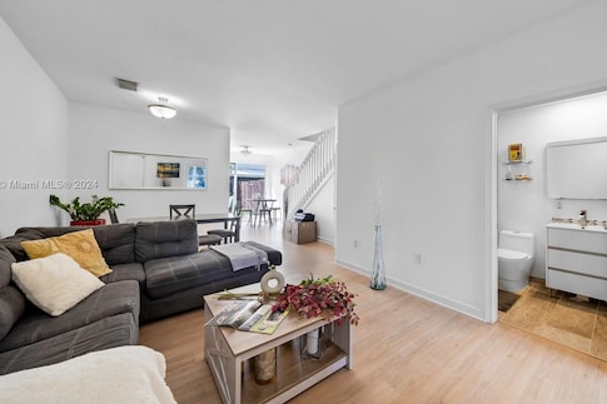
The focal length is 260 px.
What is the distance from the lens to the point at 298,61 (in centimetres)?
277

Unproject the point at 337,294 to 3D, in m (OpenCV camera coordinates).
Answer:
(0.27, 0.63, 1.79)

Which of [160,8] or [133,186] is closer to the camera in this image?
[160,8]

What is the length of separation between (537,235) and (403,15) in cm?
328

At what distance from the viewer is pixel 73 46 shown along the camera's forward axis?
9.43 ft

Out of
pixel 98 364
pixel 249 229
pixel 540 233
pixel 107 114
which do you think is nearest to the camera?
pixel 98 364

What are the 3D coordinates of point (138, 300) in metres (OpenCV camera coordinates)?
(-1.27, 0.78, 2.35)

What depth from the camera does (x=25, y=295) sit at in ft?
6.73

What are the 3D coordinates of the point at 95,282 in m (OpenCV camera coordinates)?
(-1.60, 0.62, 2.37)

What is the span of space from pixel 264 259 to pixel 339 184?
178cm

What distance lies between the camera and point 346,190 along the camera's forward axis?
410cm

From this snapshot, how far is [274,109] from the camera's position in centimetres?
449

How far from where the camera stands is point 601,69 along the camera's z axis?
1.50m

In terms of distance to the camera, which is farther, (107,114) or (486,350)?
(107,114)

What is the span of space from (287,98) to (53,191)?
141 inches

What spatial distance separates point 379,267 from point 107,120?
5329mm

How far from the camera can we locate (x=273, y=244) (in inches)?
237

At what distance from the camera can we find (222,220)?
15.9 ft

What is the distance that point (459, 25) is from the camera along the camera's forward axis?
1.92m

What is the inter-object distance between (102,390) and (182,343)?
176 centimetres

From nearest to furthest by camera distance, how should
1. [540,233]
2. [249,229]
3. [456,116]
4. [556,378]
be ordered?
1. [556,378]
2. [456,116]
3. [540,233]
4. [249,229]

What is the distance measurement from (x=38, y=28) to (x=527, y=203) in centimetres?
573

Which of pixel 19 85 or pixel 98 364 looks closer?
pixel 98 364
